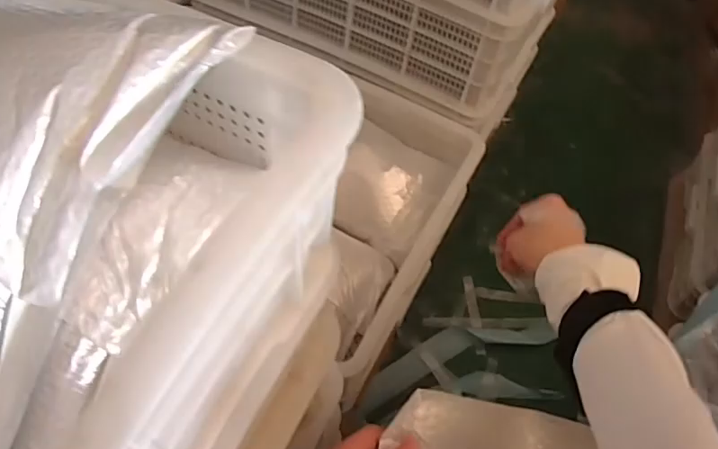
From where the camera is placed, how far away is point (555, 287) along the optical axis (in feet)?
1.239

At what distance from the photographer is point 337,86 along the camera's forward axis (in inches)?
8.10

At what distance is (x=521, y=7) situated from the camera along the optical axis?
66.0cm

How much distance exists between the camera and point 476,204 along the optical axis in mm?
1164

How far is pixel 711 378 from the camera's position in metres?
0.360

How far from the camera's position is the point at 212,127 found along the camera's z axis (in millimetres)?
256

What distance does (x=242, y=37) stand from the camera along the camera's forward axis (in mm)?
194

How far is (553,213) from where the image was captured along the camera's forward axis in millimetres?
441
